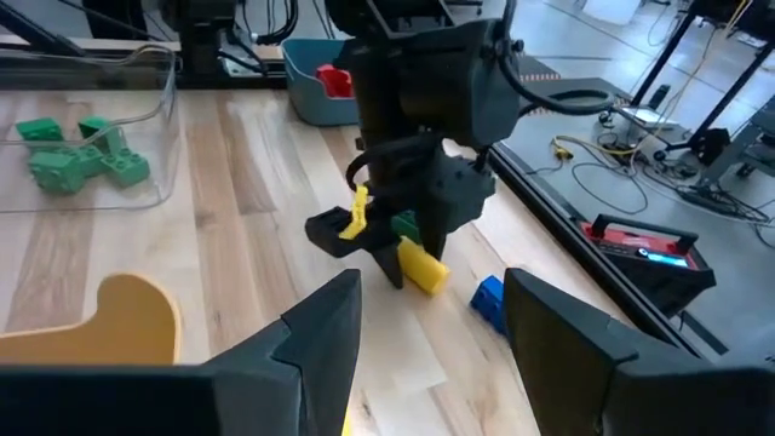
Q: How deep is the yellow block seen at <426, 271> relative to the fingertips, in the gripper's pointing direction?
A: 24.7 cm
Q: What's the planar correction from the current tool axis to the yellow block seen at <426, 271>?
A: right by 2.3 cm, then down by 12.6 cm
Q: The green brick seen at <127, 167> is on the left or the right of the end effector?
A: left
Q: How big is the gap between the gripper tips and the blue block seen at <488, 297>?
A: 27.7 cm
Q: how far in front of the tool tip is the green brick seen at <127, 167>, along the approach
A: 30.8 cm
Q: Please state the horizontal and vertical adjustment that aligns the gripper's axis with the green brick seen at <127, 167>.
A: left by 29.1 cm, then down by 3.6 cm
